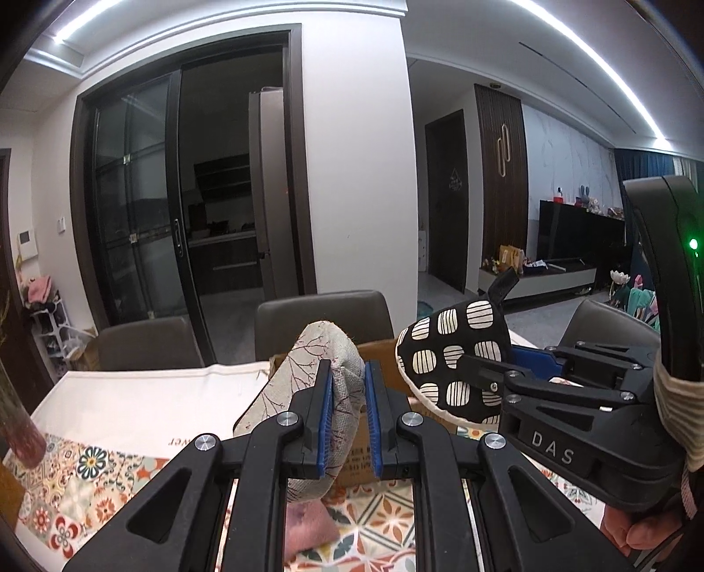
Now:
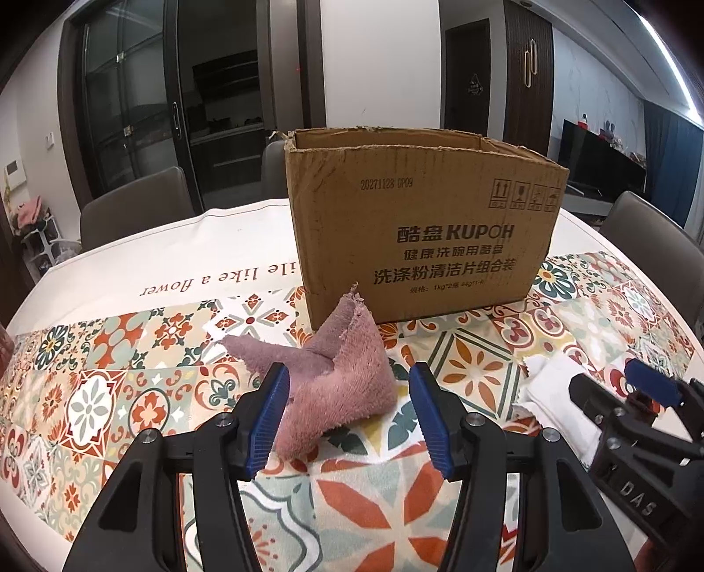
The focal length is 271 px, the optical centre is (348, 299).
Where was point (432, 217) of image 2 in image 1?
[355, 448]
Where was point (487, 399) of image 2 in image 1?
[397, 536]
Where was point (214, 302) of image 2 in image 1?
hidden
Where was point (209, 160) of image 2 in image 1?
[209, 263]
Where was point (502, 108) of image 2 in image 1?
[481, 203]
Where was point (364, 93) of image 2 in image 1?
[347, 220]
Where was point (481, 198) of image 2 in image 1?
hidden
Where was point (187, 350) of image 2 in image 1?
hidden
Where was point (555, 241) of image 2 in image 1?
hidden
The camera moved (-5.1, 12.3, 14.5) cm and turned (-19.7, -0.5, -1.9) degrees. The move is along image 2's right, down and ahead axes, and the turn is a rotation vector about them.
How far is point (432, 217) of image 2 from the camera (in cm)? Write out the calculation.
Match in image 1: (355, 448)
Lens distortion: too large to triangulate
Depth ~ 17.2 cm
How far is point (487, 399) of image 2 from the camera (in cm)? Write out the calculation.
Match in image 1: (397, 536)
Lens distortion: too large to triangulate
Depth ~ 17.5 cm
